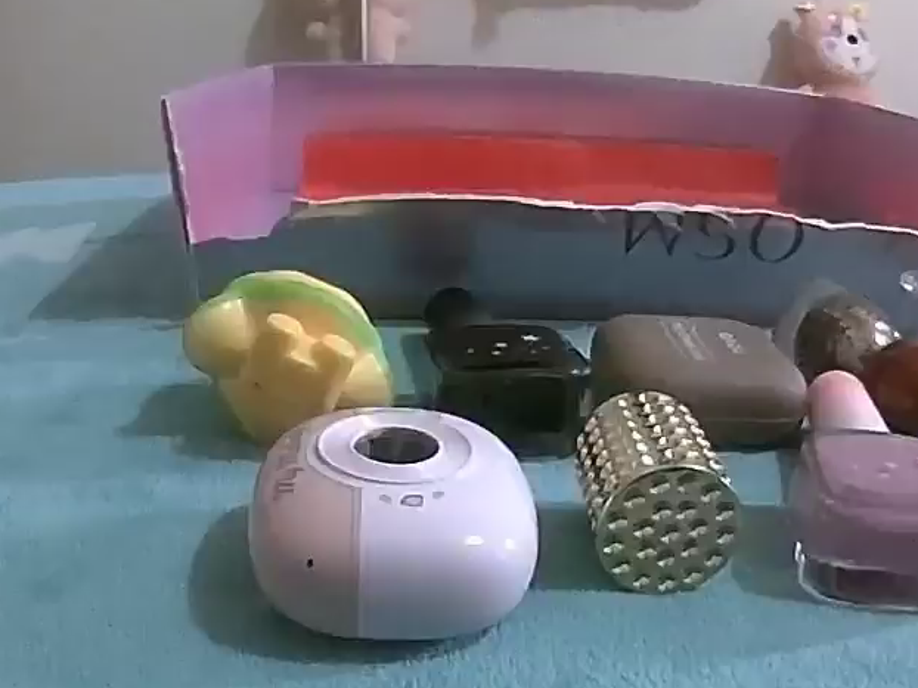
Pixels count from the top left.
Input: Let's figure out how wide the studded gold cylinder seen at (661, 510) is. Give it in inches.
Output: About 0.9 inches.
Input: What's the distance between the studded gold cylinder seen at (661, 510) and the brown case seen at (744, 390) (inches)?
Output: About 2.5 inches.
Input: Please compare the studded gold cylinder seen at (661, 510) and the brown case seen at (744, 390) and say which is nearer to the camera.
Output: The studded gold cylinder.
